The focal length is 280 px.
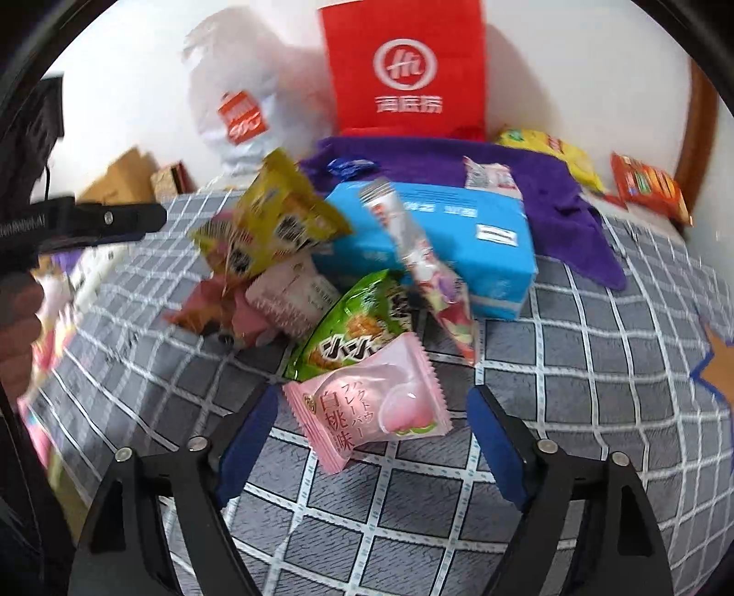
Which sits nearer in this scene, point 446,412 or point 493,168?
point 446,412

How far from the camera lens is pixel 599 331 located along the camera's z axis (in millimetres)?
167

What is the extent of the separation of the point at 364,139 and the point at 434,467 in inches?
16.86

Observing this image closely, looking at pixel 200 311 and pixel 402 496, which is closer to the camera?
pixel 402 496

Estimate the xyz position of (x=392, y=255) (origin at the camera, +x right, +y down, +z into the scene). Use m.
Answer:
(0.012, -0.034, 0.167)

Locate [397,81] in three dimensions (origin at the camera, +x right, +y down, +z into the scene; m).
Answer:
(0.036, -0.327, 0.302)

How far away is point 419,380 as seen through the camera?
12.9 cm

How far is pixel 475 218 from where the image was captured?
0.169 m

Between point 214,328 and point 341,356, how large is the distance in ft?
0.292

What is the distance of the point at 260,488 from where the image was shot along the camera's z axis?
13.1 cm

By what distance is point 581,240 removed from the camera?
194 mm

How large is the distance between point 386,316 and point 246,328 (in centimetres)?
8.3

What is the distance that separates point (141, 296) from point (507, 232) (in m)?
0.377

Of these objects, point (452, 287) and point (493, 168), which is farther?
point (493, 168)

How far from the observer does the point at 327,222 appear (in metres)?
0.157

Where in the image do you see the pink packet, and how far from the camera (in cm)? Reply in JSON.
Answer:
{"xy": [371, 399], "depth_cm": 12.8}

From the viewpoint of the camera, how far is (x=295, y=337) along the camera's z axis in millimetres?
169

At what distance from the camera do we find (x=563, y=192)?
244mm
